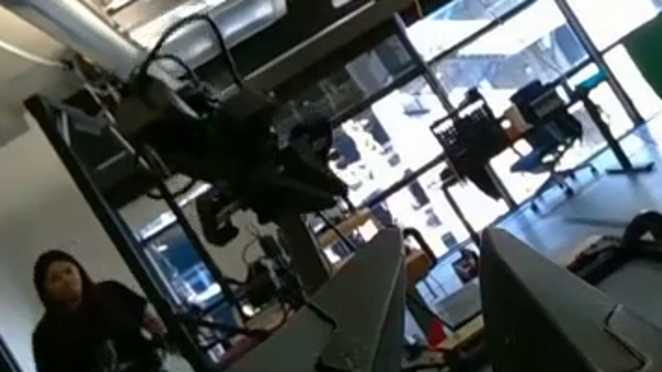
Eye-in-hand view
Prompt: Which has the lower depth value, pixel (469, 140) or pixel (36, 192)?
Response: Pixel (469, 140).

Prompt: Estimate the distance between the camera and pixel (39, 199).
Response: Roughly 3.66 metres.

Prompt: Please identify which of pixel (532, 326) and pixel (445, 49) is nearest the camera.
Response: Pixel (532, 326).

Prompt: what is distance of pixel (8, 225) to the camera
Response: Roughly 3.60 metres.

Prompt: At what distance from the camera does pixel (2, 239) appear?
Response: Roughly 3.58 metres.

Prompt: how far pixel (469, 140) from pixel (532, 326)
Response: Roughly 3.16 metres.

